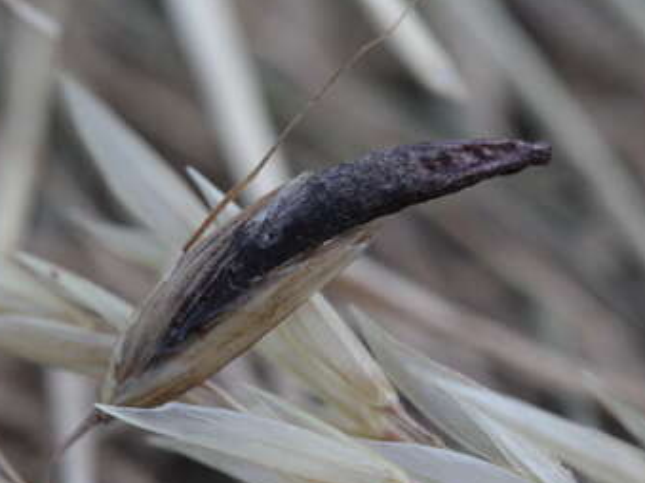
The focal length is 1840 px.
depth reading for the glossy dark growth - 5 cm
